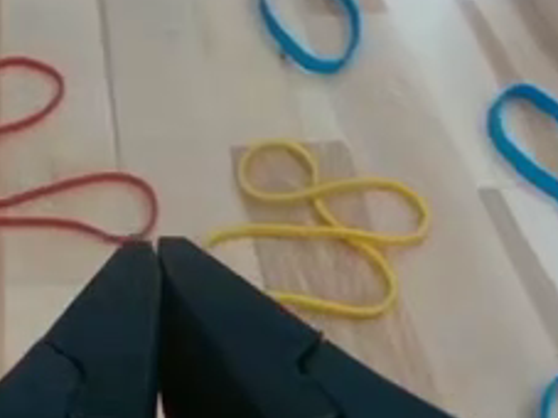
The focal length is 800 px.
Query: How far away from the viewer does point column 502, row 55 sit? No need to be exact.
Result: Maybe 0.38 metres.
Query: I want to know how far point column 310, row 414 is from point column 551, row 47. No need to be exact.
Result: It's about 0.35 metres.
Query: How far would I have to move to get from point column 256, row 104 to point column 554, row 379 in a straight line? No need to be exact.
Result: Close to 0.14 metres.
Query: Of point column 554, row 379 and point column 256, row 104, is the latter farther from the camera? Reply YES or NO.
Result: YES.
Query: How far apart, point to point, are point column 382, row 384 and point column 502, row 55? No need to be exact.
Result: Around 0.33 metres, point to point.
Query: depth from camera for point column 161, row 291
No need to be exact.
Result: I'd estimate 0.09 metres.
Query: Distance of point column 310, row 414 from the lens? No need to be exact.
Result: Its depth is about 0.07 metres.
